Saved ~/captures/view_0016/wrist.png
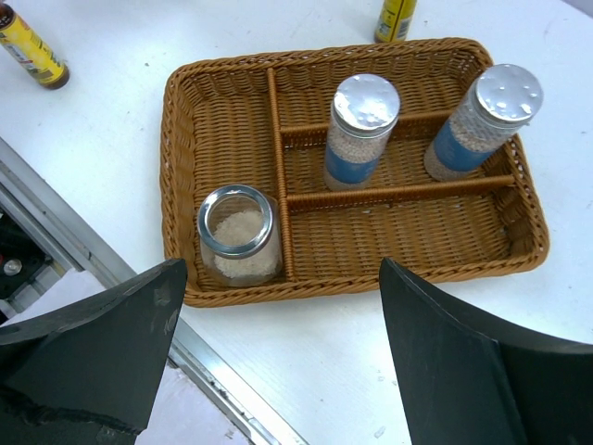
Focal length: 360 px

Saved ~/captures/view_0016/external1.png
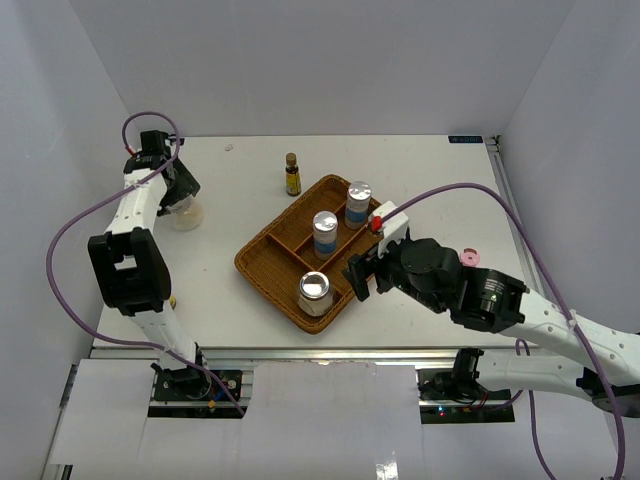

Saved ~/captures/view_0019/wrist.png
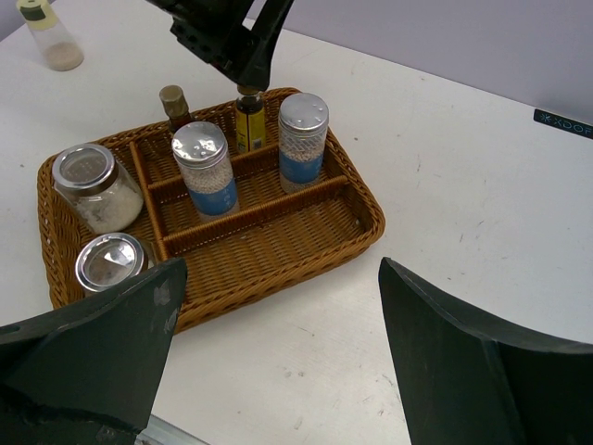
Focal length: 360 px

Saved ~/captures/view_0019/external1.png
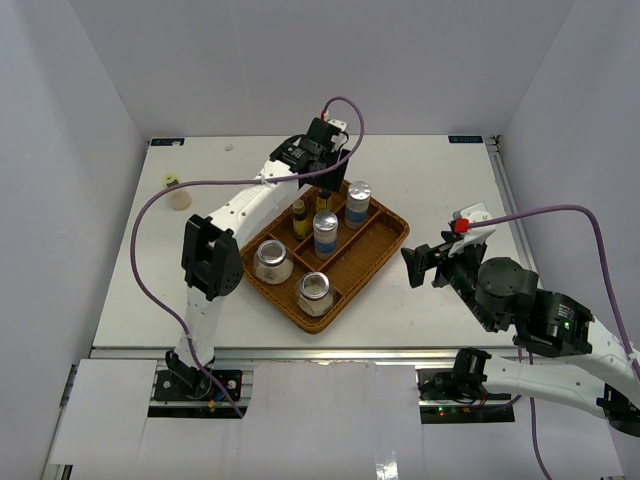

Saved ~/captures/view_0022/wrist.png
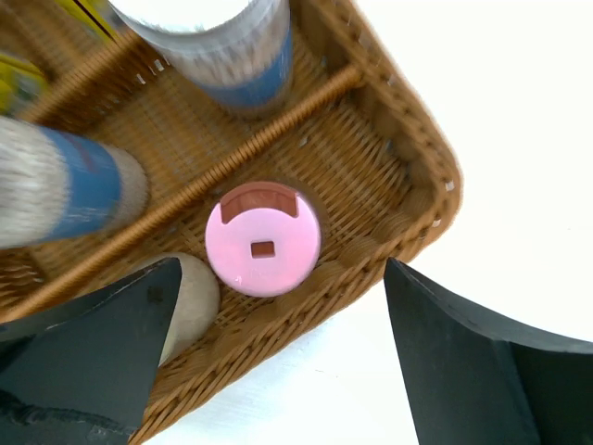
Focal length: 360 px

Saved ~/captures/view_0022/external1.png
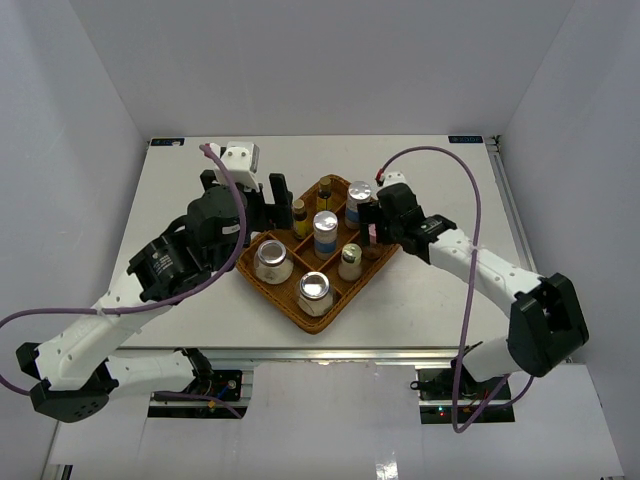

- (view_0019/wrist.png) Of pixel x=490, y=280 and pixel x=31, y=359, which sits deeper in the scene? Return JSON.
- {"estimate": "pixel x=490, y=280"}
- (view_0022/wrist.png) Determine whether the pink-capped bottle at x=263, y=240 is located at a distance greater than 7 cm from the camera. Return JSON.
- {"estimate": true}
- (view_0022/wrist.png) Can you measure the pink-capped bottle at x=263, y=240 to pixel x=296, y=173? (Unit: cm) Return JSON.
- {"estimate_cm": 11.7}
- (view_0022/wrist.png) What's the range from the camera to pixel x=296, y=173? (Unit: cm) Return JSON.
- {"estimate_cm": 25.3}
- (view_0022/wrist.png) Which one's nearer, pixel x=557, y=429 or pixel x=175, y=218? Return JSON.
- {"estimate": "pixel x=557, y=429"}
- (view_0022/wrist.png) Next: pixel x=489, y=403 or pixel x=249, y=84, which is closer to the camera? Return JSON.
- {"estimate": "pixel x=489, y=403"}
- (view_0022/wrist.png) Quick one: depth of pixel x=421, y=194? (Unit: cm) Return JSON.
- {"estimate_cm": 22.0}
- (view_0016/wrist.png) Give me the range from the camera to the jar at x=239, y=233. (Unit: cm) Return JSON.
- {"estimate_cm": 33.2}
